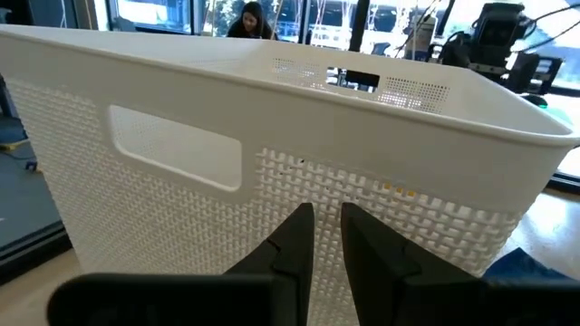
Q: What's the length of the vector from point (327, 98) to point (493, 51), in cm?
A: 51.2 cm
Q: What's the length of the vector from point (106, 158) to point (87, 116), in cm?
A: 2.3 cm
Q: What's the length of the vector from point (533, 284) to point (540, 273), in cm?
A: 29.8 cm
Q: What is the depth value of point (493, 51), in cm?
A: 46.9 cm
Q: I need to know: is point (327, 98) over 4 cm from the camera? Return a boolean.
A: true
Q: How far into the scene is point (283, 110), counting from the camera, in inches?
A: 4.2 in
